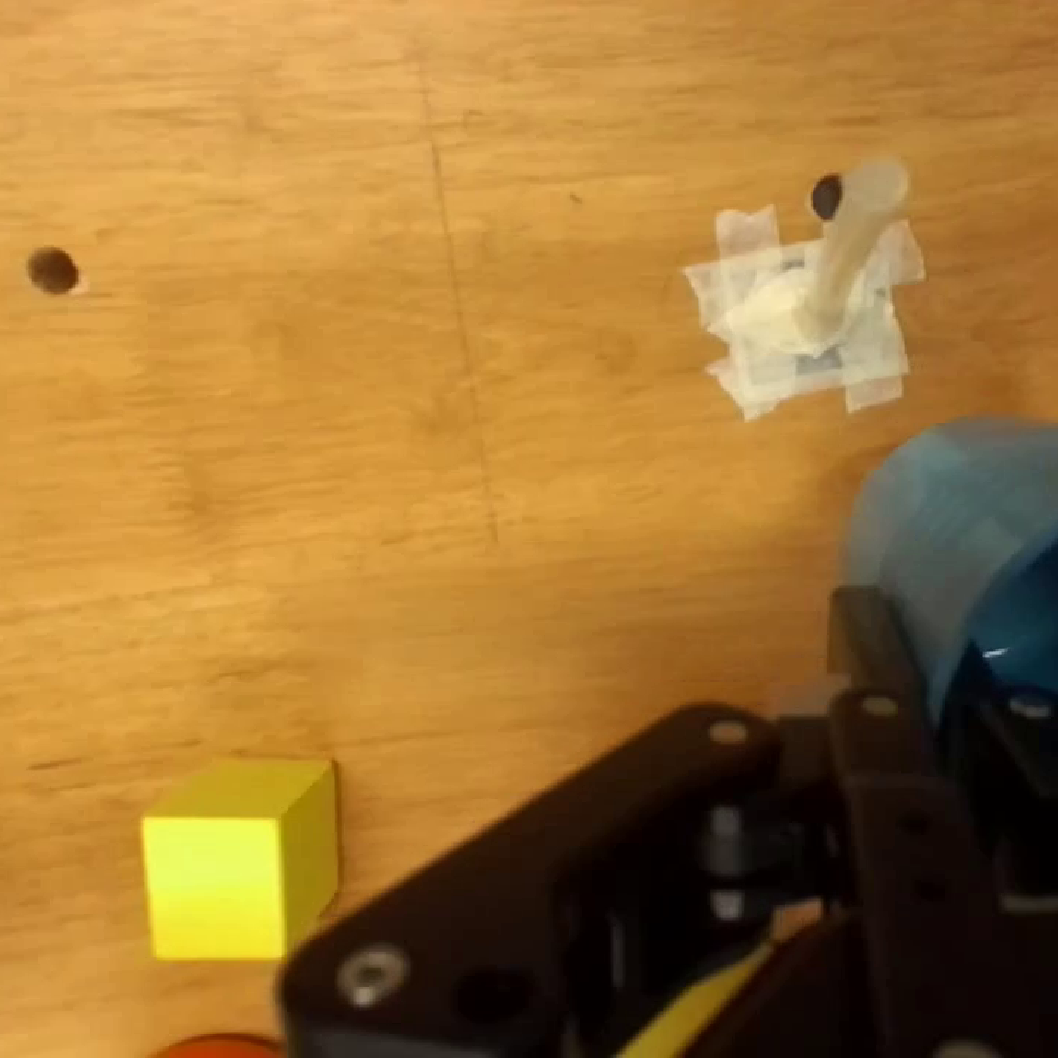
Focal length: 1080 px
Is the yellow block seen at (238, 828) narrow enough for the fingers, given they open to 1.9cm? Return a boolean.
false
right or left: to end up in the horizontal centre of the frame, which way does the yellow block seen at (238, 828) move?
right
